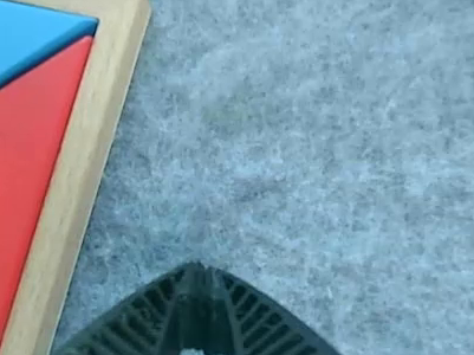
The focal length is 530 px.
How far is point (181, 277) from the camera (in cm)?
11.7
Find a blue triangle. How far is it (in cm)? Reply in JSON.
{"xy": [13, 36], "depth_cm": 14.4}
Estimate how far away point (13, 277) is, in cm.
13.4
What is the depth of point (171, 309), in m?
0.105
